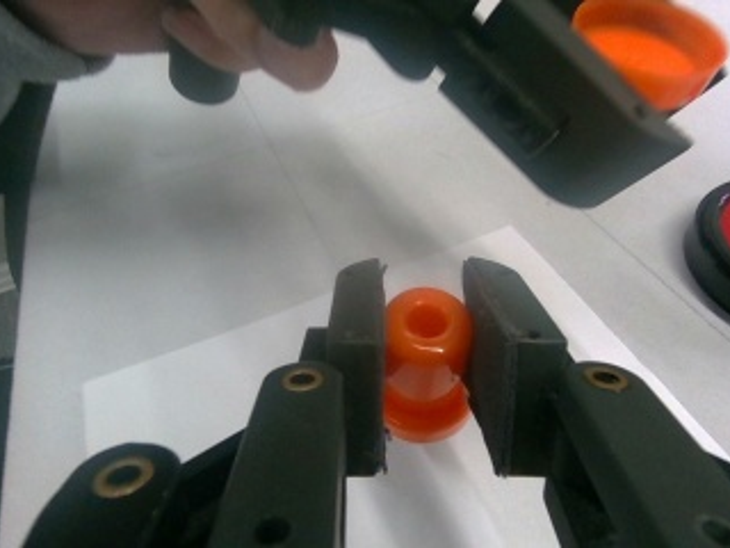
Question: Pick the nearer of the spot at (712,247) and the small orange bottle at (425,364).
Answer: the small orange bottle at (425,364)

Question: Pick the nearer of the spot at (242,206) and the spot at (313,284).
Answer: the spot at (313,284)

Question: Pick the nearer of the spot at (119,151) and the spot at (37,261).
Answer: the spot at (37,261)

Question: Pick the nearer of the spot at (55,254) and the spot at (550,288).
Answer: the spot at (550,288)

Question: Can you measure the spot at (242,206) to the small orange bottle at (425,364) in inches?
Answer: 5.4 inches

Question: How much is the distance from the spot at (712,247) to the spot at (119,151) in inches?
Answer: 9.7 inches

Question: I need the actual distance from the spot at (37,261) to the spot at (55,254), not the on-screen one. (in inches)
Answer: 0.3 inches

